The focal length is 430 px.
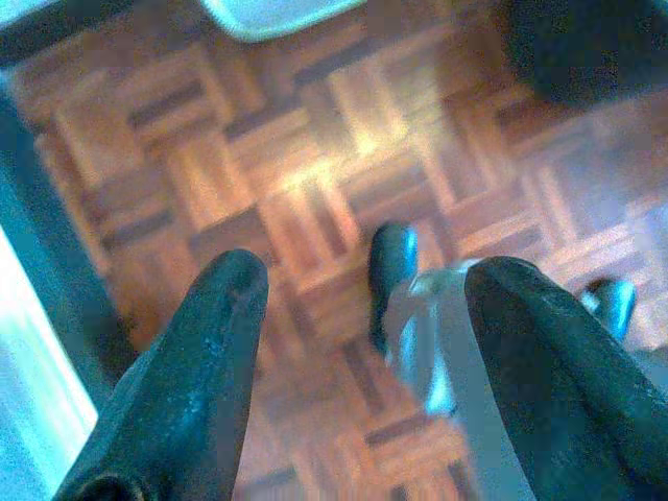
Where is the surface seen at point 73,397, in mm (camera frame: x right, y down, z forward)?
(-334, 189, 529)

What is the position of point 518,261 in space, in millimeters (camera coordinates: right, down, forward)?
(40, 3, 93)

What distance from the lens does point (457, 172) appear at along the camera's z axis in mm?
636

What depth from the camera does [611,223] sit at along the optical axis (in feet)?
2.10

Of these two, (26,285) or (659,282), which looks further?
(659,282)

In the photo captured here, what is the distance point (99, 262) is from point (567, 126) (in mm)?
753

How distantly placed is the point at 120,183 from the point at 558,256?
69.3 centimetres

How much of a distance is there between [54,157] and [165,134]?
0.599ft

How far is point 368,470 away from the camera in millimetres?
686

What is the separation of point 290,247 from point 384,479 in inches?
16.22

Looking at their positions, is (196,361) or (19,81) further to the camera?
(19,81)

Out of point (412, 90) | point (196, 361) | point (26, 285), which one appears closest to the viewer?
point (196, 361)

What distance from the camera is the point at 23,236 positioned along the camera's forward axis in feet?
1.87

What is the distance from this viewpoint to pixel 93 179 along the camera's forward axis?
65.4 cm

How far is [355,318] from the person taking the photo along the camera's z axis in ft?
2.17

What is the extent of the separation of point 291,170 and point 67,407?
441 millimetres

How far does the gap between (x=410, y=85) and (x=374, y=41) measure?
8.4 centimetres

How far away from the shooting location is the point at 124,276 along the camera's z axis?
0.67 m

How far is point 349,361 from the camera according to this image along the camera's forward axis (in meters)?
0.67

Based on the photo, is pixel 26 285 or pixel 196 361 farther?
pixel 26 285

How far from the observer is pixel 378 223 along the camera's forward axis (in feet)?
2.12

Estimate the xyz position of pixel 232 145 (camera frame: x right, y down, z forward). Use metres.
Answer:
(-0.159, -0.158, 0.642)

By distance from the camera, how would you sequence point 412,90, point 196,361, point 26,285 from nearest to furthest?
1. point 196,361
2. point 26,285
3. point 412,90
